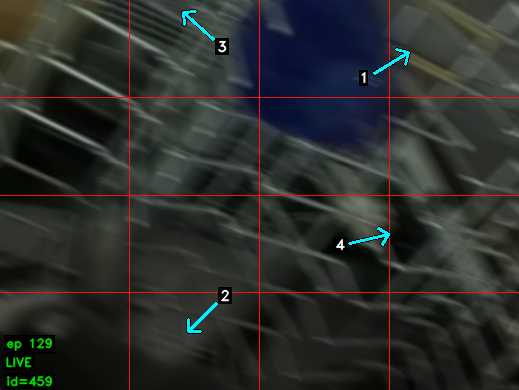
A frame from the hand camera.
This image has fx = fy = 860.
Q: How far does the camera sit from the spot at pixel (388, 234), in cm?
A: 57.3
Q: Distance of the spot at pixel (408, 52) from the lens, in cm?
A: 49.2
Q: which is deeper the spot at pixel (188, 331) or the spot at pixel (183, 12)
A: spot at pixel (188, 331)
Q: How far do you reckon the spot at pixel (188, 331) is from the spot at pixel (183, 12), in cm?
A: 23.1
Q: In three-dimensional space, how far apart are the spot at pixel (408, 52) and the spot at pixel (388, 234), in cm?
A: 13.3
